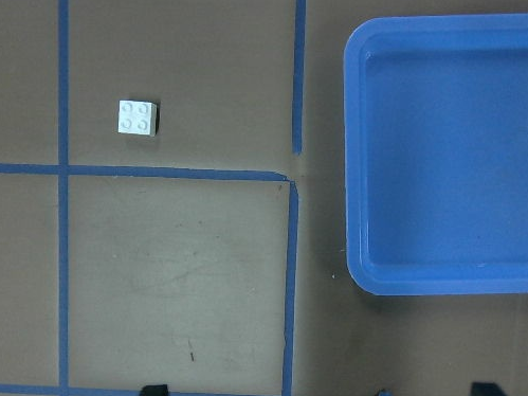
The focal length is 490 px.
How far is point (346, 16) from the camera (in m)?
0.490
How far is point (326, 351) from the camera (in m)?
0.520
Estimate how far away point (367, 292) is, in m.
0.513
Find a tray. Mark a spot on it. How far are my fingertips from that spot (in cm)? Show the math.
Where the fingertips would meet: at (322, 388), depth: about 16.0 cm
Tray: at (360, 168), depth: about 47.4 cm
Ahead = object depth - fingertip depth = 47.4 - 16.0 = 31.4 cm
Right of the fingertips: about 6.1 cm
Down from the fingertips: about -10.0 cm
Total distance = sqrt(ahead^2 + right^2 + down^2) = sqrt(31.4^2 + 6.1^2 + (-10.0)^2) = 33.5 cm
